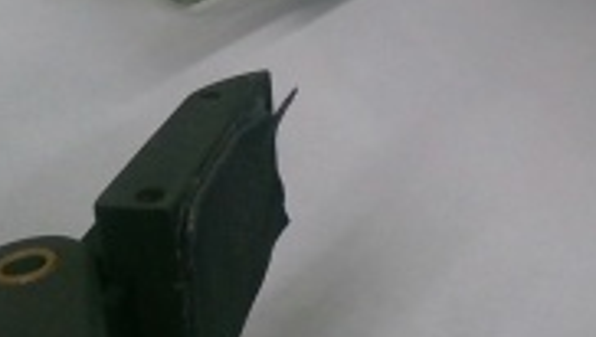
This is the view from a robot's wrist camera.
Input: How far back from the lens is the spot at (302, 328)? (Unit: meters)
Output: 0.140 meters from the camera.
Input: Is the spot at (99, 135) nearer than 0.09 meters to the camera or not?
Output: No
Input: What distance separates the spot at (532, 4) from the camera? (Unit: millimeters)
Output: I'd say 198 millimeters.
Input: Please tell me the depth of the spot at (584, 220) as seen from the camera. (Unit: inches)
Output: Looks like 6.4 inches.
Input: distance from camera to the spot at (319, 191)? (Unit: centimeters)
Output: 15.6 centimeters or so.
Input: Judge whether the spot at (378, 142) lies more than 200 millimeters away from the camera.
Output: No
